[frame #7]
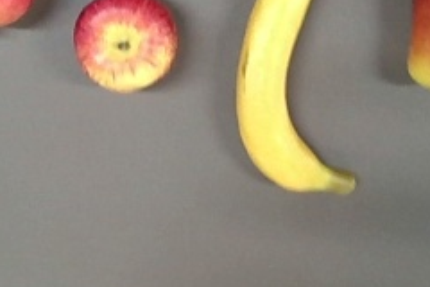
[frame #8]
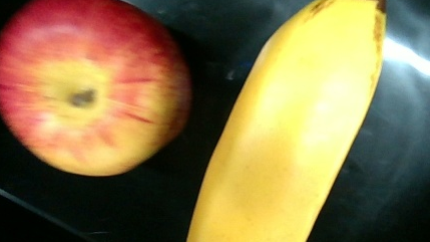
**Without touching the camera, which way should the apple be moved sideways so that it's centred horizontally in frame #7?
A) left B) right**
B)

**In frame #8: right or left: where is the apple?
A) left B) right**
A)

